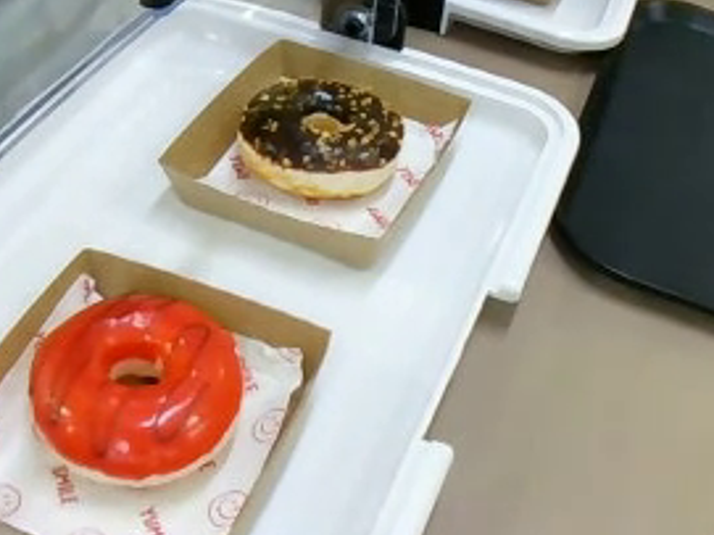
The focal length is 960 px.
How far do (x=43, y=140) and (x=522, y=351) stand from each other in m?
0.299

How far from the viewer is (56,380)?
0.381 metres

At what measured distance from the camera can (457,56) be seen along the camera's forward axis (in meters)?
0.651

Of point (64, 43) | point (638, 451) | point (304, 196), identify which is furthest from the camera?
point (304, 196)

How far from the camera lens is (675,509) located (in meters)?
0.412

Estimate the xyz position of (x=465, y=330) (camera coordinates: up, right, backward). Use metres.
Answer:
(-0.030, 0.051, -0.449)

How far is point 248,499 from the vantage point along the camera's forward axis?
0.376 metres

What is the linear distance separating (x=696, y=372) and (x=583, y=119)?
0.207 metres

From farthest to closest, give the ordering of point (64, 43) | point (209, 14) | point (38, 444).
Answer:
point (209, 14)
point (38, 444)
point (64, 43)

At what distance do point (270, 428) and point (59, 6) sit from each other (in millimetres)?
200

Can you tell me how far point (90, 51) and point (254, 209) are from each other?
21.1 centimetres

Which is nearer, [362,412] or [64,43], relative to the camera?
[64,43]

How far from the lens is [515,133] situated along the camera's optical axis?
57.8cm

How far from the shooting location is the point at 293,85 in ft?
1.803

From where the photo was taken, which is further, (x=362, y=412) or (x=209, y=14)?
(x=209, y=14)

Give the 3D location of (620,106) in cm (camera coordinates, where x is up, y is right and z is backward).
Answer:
(11.0, 17.9, -63.0)

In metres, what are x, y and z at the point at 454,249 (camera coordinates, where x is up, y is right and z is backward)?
(0.010, 0.052, -0.509)

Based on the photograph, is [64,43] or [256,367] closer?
[64,43]

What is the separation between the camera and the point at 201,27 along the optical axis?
0.617m

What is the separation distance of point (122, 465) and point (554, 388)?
211 millimetres

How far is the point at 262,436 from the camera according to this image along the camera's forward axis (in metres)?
0.406

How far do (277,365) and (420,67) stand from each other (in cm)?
25.0

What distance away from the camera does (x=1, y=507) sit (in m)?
0.370
